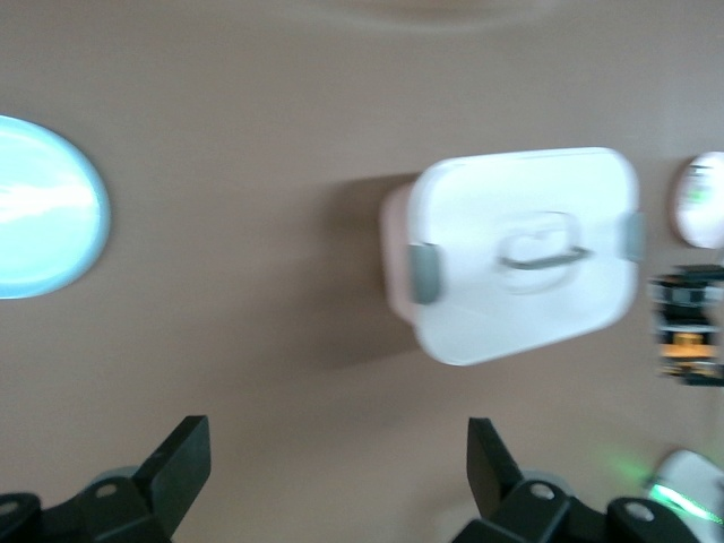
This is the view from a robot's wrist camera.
Operator: What distance is pixel (482,502) from the camera at? (in m) A rough figure will do.
Robot: 0.13 metres
Operator: Could you estimate how far pixel (60,394) is from the camera? (in m) A rough figure will do.
Robot: 0.50 metres
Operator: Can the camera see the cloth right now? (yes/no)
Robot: no
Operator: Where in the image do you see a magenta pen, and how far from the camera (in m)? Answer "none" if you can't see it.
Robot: none
Operator: box visible? (yes/no)
Robot: yes
